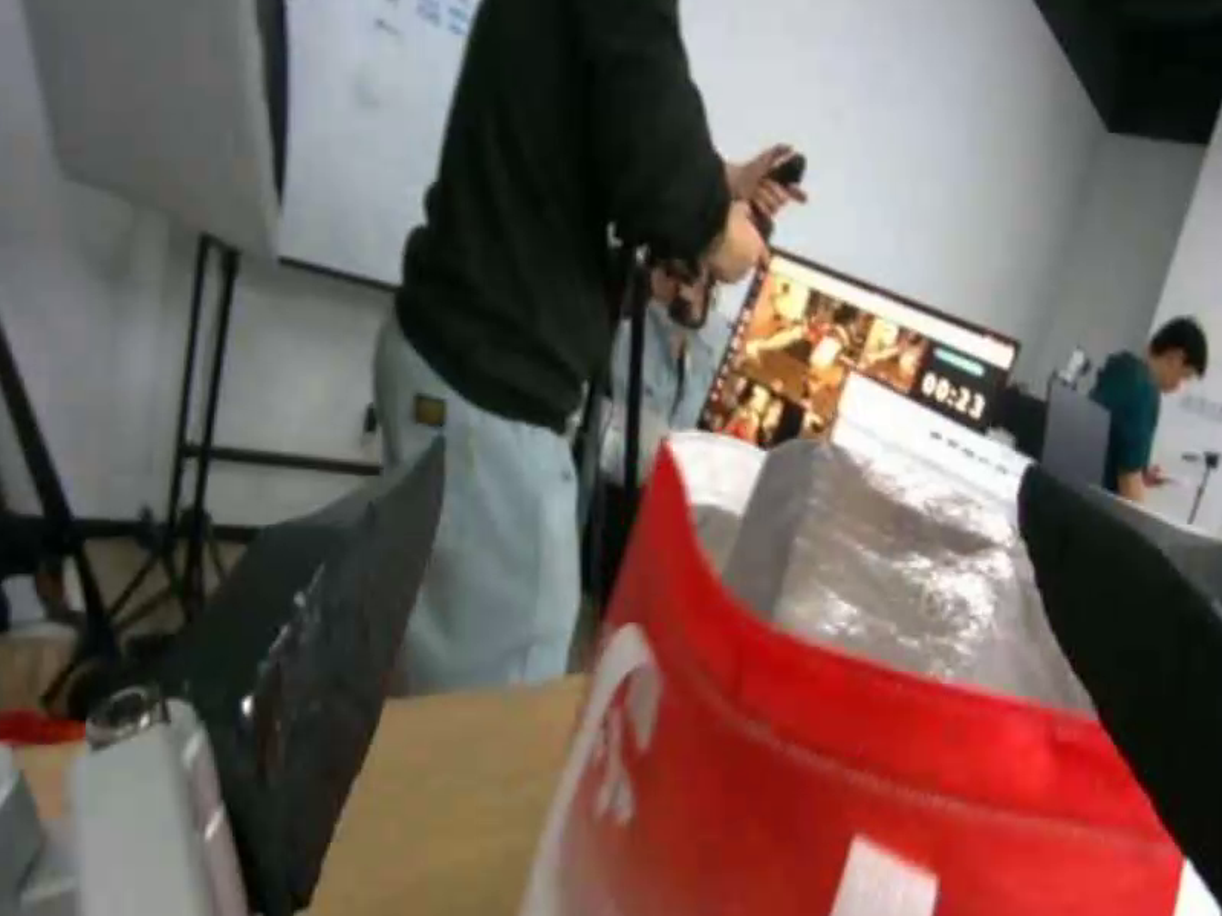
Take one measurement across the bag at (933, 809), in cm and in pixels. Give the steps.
Real span ≈ 20.1 cm
Endpoints: (587, 706), (1178, 882)
Span in the image = √((1178 - 587)² + (882 - 706)²) = 617 px
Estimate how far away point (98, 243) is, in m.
2.021
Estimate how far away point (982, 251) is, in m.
5.068
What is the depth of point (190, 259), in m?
2.182
